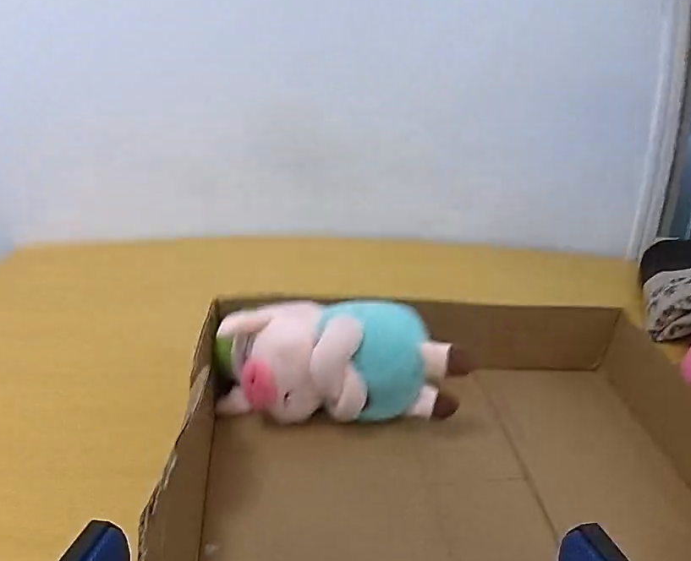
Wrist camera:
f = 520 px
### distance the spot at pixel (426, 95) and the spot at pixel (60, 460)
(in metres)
About 0.825 m.

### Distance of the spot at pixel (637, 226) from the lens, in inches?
I'd estimate 42.0 in.

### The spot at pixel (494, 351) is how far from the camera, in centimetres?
Roughly 54.0 cm from the viewpoint.

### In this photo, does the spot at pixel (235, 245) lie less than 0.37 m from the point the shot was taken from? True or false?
False

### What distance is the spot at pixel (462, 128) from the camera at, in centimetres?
That's 94.3 cm.

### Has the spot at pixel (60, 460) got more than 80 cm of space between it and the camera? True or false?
False

